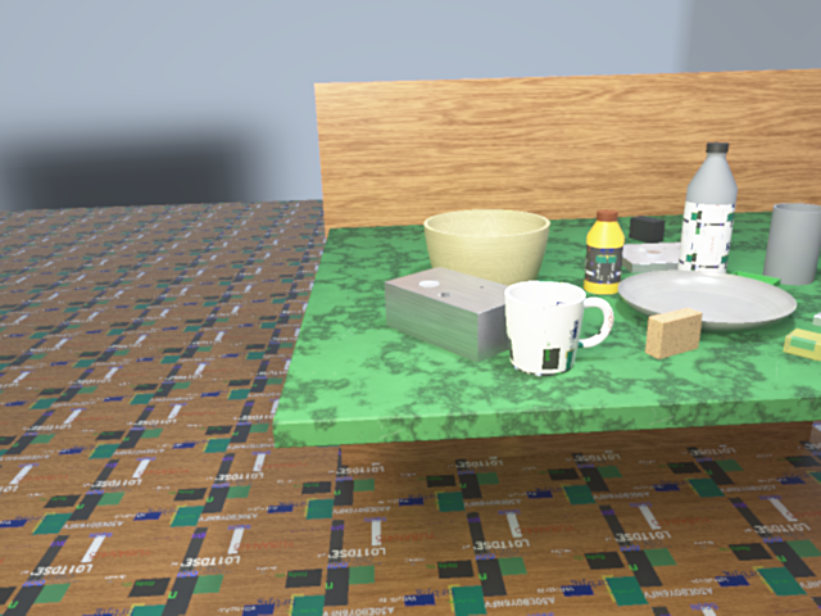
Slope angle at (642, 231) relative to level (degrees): 90
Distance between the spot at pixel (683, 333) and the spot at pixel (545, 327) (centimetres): 18
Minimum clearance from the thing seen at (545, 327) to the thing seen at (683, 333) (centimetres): 5
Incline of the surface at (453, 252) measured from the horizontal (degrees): 82
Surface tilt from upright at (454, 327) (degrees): 0
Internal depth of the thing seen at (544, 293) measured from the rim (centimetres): 8
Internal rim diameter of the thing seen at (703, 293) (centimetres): 22
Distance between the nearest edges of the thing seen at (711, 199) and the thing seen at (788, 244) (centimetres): 7
